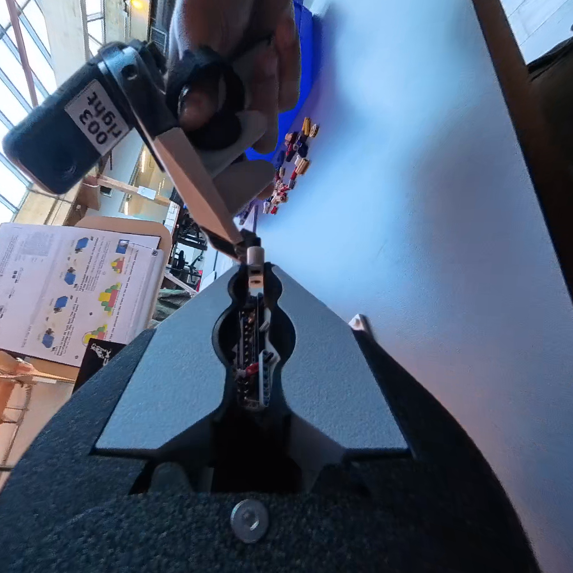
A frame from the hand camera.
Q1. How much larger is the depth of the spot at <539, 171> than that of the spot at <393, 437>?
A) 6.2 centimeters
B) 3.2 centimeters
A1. A

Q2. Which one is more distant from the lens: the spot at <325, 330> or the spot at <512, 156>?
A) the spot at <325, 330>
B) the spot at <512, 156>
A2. B

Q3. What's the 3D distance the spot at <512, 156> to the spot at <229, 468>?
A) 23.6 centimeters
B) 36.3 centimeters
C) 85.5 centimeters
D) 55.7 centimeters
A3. A

